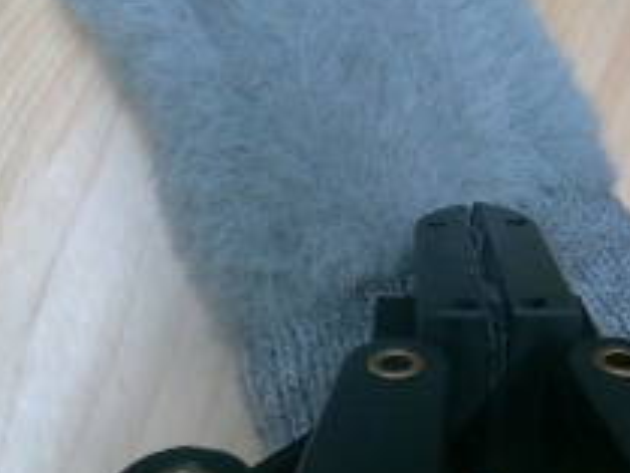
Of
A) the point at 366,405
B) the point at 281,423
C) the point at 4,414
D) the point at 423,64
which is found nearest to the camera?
the point at 366,405

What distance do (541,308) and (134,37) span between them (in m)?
0.107

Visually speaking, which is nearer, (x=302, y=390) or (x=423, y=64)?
(x=302, y=390)

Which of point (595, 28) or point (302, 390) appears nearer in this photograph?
point (302, 390)

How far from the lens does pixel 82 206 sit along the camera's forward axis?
0.147 metres

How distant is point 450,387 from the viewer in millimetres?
75

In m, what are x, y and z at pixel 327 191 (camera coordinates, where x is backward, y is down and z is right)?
(-0.136, -0.009, 0.003)

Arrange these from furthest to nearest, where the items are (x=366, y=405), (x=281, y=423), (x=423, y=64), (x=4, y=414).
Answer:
1. (x=423, y=64)
2. (x=4, y=414)
3. (x=281, y=423)
4. (x=366, y=405)

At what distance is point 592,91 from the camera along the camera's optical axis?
0.155m

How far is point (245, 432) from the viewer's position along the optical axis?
117 millimetres

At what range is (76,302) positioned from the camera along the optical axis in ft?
0.455

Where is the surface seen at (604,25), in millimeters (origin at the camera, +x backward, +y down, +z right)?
(-164, -55, 75)

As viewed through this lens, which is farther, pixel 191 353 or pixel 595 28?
pixel 595 28

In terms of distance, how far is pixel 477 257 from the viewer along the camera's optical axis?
0.102 metres

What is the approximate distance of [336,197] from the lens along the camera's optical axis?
0.443 ft

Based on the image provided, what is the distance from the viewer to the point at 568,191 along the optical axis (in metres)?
0.139

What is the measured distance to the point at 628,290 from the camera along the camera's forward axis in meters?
0.117

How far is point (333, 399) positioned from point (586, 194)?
9.3cm

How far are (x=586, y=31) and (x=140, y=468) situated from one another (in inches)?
5.93

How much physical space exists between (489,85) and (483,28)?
0.018 metres

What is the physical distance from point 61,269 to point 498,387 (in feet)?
0.315

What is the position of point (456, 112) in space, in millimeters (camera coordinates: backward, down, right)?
(-148, -28, 33)

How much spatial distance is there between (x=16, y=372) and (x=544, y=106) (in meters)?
0.125
